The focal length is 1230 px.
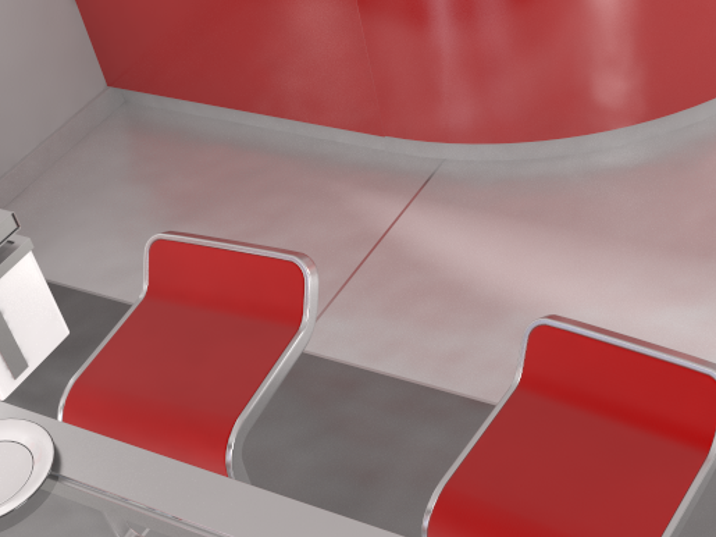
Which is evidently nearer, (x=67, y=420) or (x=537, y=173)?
(x=67, y=420)

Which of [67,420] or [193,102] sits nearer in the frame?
[67,420]

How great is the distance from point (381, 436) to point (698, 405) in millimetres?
1296

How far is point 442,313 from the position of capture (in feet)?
11.6

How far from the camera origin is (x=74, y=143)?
459 centimetres

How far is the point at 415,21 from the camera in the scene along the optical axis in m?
3.75

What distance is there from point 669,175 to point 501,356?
0.92 metres

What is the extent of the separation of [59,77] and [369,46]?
1.24 metres

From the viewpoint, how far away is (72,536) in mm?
1825

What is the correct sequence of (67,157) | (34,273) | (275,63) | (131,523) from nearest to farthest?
(34,273), (131,523), (275,63), (67,157)

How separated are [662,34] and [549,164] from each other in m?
0.55

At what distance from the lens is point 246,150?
14.3ft

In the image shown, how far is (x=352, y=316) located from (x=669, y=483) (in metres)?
1.69

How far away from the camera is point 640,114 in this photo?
3883 mm

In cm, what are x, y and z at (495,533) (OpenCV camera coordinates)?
(23, 44, 201)

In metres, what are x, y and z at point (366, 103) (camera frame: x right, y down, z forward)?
(0.03, -0.54, 4.06)

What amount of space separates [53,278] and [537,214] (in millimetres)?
1542

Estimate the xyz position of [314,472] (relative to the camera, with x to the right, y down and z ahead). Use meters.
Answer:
(-0.11, 0.52, 3.17)

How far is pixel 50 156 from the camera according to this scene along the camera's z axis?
14.8 feet

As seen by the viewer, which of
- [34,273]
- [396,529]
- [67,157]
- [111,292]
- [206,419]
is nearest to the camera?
[34,273]

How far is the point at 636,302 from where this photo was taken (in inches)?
135

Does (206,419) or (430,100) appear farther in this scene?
(430,100)

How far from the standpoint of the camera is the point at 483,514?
2039mm
